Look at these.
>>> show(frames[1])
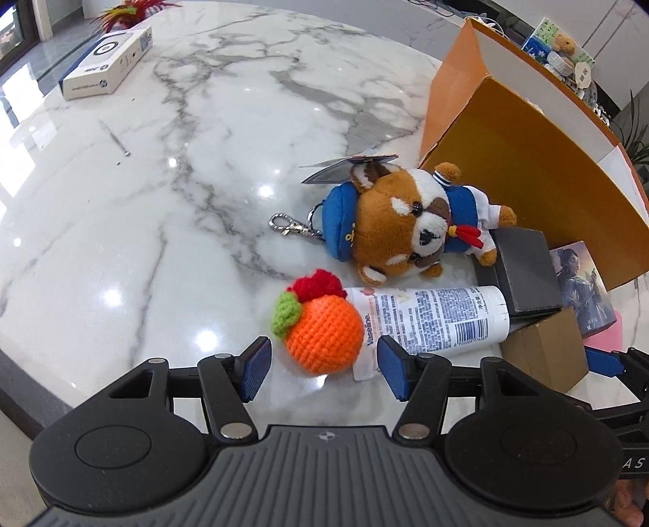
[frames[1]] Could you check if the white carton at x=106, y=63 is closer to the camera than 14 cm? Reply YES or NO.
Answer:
NO
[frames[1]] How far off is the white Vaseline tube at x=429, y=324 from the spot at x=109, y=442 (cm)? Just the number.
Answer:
16.2
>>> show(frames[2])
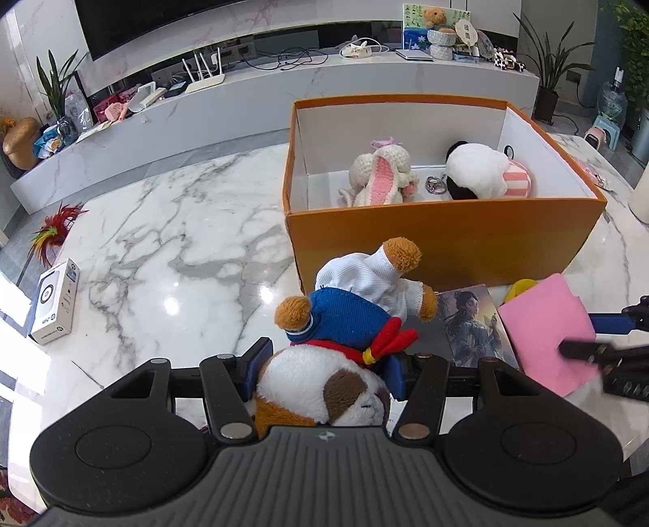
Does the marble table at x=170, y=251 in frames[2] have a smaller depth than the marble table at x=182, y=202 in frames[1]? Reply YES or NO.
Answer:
NO
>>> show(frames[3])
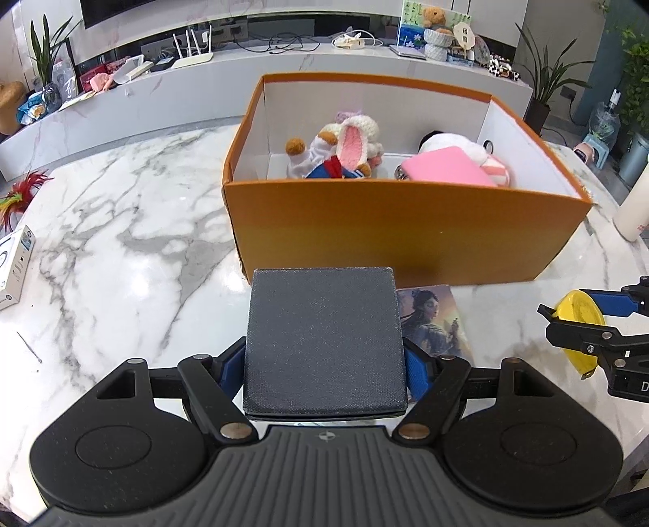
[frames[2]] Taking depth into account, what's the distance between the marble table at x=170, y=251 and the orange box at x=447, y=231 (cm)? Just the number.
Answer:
30.6
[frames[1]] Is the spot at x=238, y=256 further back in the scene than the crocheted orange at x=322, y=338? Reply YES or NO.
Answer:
YES
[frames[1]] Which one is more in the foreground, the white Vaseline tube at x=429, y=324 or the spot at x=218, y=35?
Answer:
white Vaseline tube at x=429, y=324
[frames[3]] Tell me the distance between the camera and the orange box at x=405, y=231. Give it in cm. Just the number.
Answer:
18.9
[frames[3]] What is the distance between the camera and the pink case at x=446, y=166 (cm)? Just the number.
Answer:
24.8
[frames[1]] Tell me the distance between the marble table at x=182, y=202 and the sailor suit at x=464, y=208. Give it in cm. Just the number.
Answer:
18.1
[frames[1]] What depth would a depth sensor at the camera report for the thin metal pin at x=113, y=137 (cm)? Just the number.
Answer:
19.3
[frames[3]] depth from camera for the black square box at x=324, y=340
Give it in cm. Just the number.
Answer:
11.3
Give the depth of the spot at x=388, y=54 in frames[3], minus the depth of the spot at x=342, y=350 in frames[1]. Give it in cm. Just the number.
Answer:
94.0
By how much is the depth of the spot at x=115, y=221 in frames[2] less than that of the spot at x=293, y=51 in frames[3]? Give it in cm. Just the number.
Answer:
66.2
